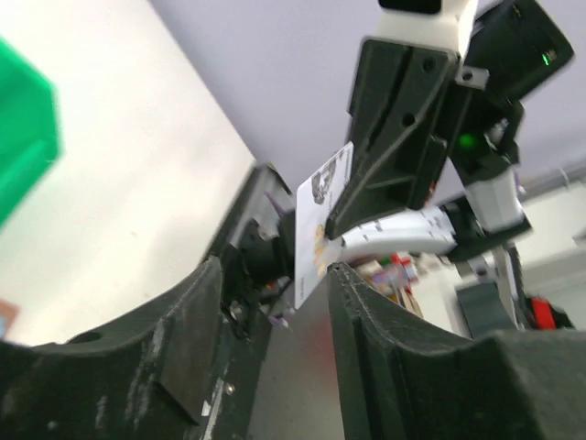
Of pixel <193, 129> and pixel <226, 384>, the one with the larger depth is pixel <193, 129>.
In the real scene, pixel <317, 134> and pixel <271, 378> are separated by 470 mm, point to point.
With pixel <182, 104> set to zero depth, pixel <317, 134> sits at 182 mm.
The depth of pixel <288, 174> is 790 mm.
The actual distance between pixel <226, 384> and pixel <193, 129> is close to 368 mm.
